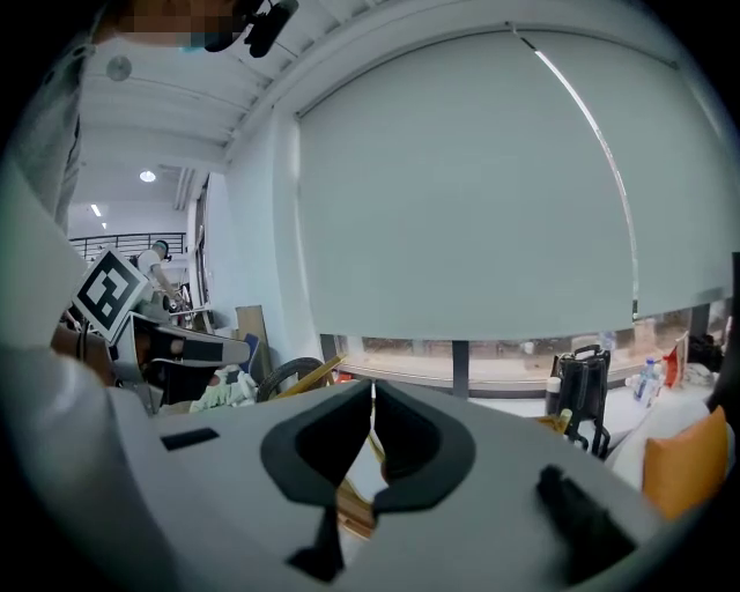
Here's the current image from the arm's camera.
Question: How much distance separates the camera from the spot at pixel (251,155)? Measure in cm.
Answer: About 111.4 cm from the camera.

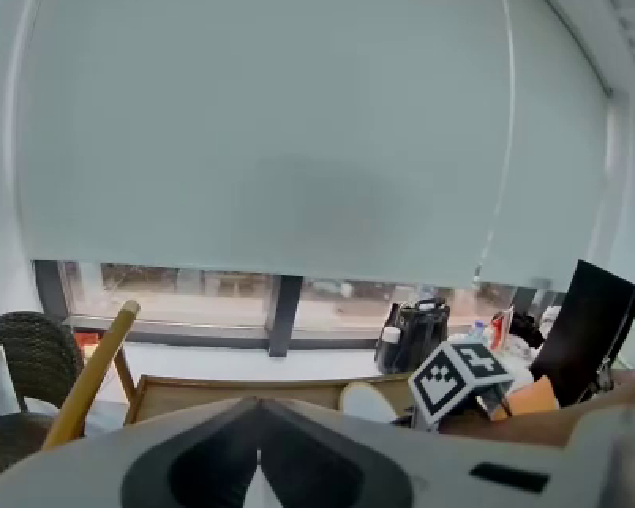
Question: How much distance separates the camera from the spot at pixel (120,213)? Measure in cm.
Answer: About 51.0 cm from the camera.

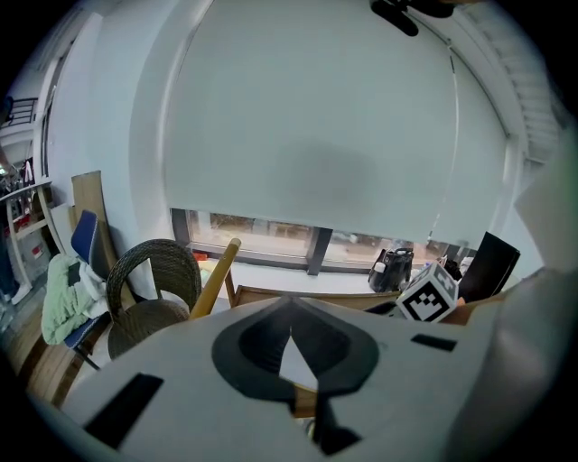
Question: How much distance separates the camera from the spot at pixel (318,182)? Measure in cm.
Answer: About 59.5 cm from the camera.

